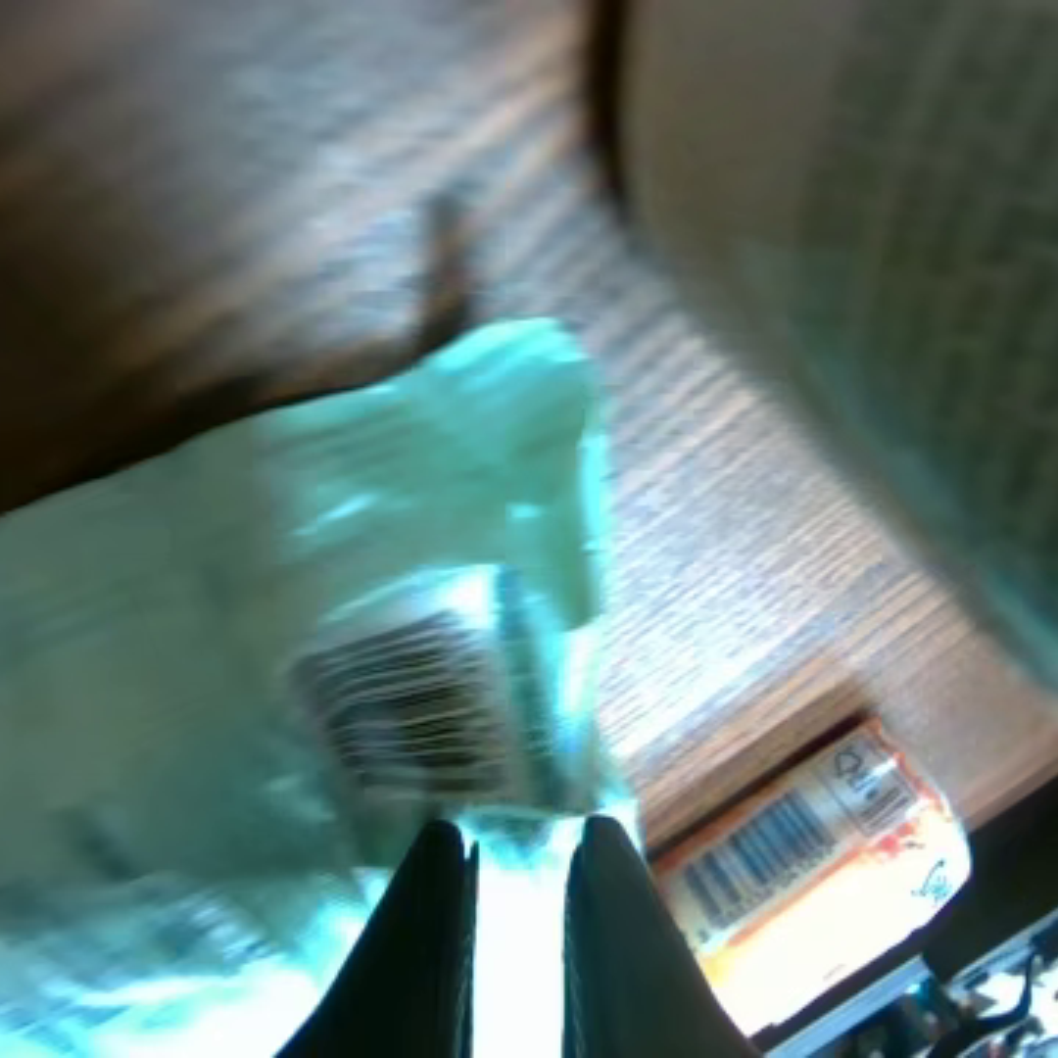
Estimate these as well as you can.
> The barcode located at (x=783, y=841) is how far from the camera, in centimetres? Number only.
16.5
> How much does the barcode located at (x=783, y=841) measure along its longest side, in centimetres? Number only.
2.5
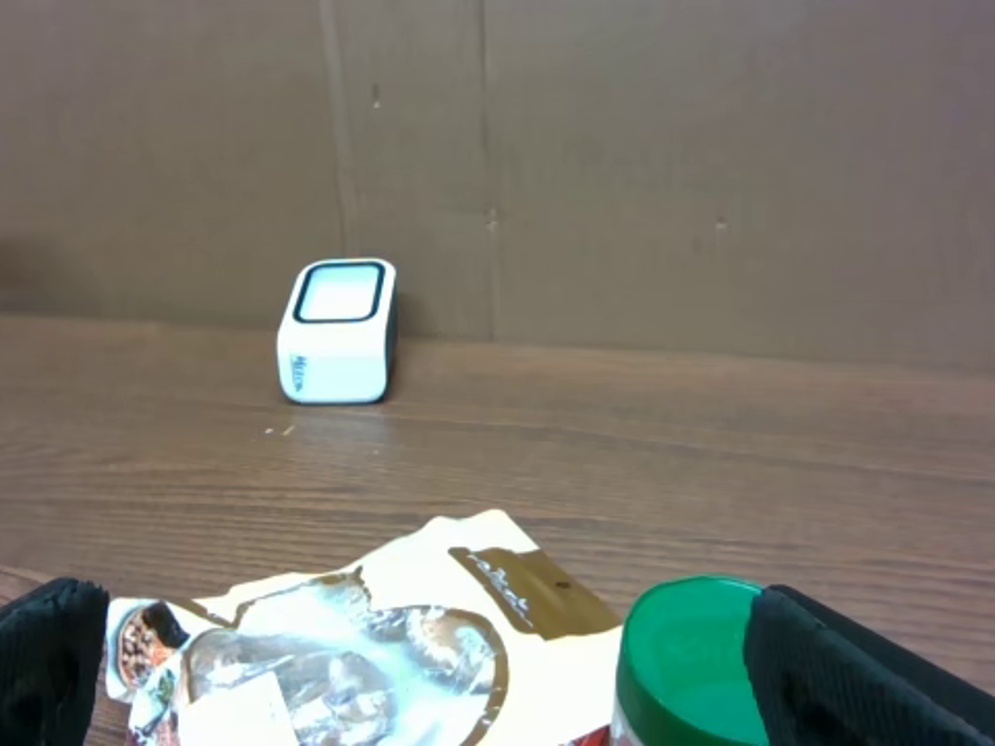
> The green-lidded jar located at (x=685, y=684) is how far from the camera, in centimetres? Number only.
19.9
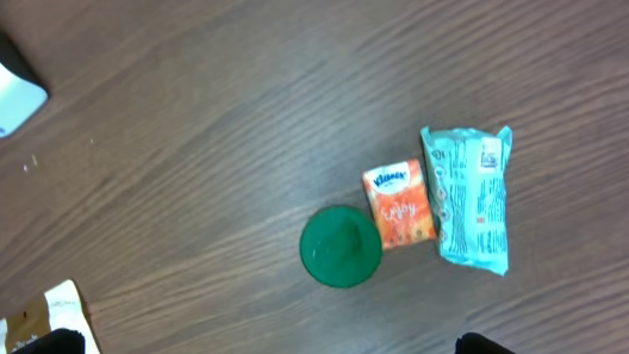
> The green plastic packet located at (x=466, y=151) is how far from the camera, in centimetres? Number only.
34.2
